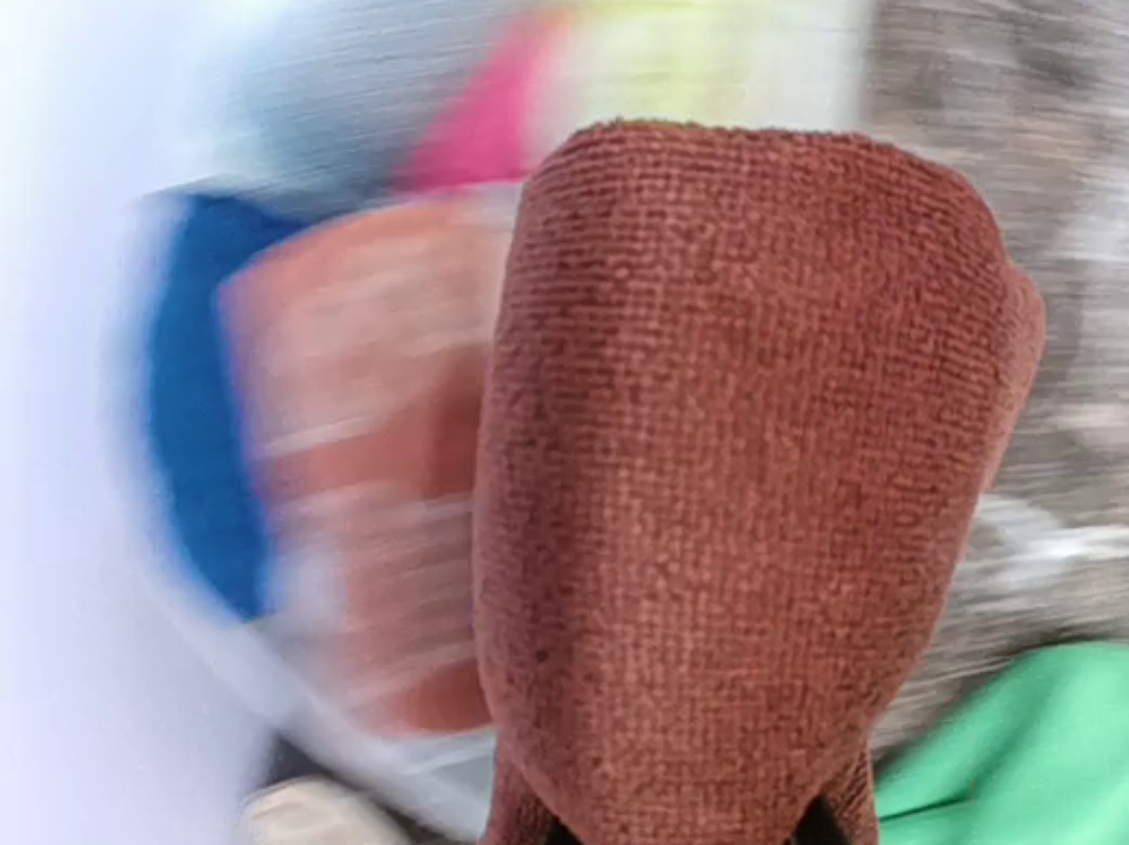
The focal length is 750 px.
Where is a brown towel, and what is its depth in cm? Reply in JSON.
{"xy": [768, 336], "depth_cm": 6.4}
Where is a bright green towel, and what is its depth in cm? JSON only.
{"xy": [1114, 778], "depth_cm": 17.8}
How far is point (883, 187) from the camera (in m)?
0.07
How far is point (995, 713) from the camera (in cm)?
18.8
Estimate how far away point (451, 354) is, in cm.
17.1
